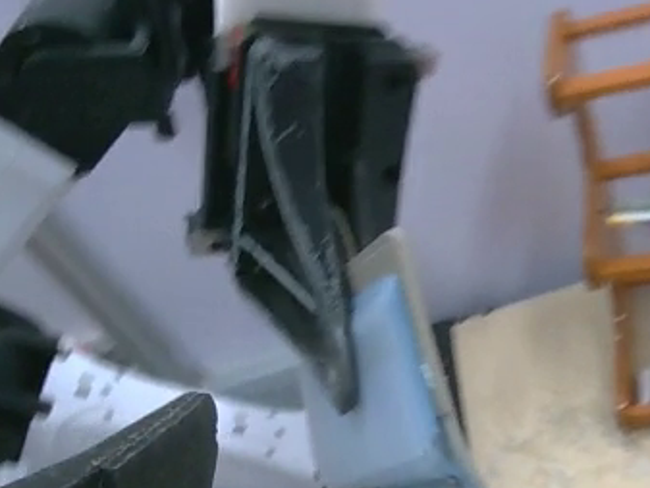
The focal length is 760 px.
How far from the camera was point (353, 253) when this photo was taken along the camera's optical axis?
0.270m

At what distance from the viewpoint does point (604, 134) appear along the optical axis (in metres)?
0.699

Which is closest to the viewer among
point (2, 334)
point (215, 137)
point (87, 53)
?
point (215, 137)

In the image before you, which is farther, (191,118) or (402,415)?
(191,118)

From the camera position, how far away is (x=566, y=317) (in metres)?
0.748

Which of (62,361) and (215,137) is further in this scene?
(62,361)

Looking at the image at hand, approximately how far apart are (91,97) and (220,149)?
8.4cm

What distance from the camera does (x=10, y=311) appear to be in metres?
0.511

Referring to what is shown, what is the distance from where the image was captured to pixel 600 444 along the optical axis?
2.037 ft

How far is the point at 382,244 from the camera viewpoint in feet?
0.783

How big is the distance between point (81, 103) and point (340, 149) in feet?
0.428

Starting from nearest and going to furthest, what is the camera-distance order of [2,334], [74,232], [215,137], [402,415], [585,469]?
[402,415] < [215,137] < [2,334] < [585,469] < [74,232]

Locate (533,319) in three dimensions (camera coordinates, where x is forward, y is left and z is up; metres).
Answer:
(0.767, -0.217, -0.078)

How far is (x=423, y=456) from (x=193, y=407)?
0.344 feet

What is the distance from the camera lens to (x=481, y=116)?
713 mm

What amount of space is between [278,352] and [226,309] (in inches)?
3.30

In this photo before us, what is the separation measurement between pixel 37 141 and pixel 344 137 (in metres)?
0.158

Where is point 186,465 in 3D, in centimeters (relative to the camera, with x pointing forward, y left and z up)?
(13.3, 2.4, -3.8)

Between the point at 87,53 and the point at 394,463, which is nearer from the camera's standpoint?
the point at 394,463

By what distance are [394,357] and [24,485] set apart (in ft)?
0.477

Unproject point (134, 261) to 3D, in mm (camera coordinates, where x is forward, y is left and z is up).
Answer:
(837, 197, -21)

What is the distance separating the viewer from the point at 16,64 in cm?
34.0

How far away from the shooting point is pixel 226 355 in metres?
0.919
